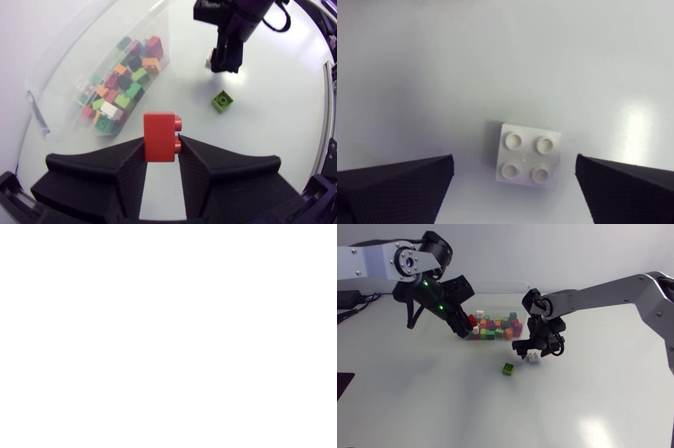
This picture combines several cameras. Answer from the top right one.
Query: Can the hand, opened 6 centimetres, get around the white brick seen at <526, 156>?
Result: yes
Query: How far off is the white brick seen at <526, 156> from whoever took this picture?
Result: Somewhere near 11.1 centimetres.
